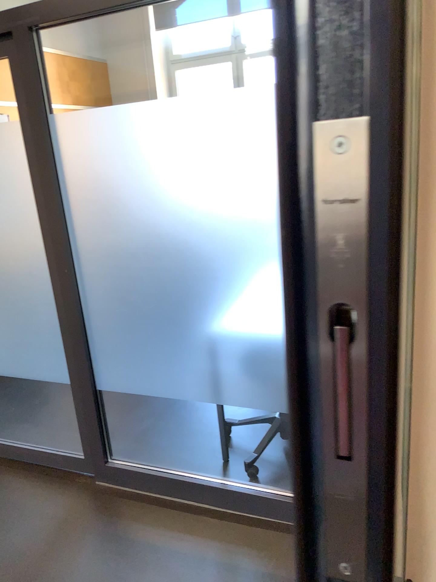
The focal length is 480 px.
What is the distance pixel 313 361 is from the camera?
303 millimetres

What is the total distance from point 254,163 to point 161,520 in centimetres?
157

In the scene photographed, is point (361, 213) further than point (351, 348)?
No

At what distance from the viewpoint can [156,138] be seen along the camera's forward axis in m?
1.81

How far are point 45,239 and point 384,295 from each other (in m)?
2.02

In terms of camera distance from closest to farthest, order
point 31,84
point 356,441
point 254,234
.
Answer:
point 356,441 → point 254,234 → point 31,84

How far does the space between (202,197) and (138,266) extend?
41 cm

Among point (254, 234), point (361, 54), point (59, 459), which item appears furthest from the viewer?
point (59, 459)

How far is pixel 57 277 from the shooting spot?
85.4 inches

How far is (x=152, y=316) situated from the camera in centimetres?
206

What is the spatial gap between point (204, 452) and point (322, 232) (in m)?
2.49

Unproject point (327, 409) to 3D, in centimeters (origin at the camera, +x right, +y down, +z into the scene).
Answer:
(7, 8, 31)

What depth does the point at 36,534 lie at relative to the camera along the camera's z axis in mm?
2123

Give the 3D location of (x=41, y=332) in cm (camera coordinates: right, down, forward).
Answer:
(-87, 23, 238)

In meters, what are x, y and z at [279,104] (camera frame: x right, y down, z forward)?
(0.04, -0.10, 0.28)

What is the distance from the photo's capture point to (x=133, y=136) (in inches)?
72.4

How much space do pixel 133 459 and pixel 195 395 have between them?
2.51 feet

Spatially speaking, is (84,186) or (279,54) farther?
(84,186)

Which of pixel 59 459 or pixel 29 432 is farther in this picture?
pixel 29 432

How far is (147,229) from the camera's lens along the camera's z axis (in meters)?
1.94

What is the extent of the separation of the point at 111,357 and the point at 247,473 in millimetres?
878

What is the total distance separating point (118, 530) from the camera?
2104 mm

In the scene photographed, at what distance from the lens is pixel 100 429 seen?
2.41 m
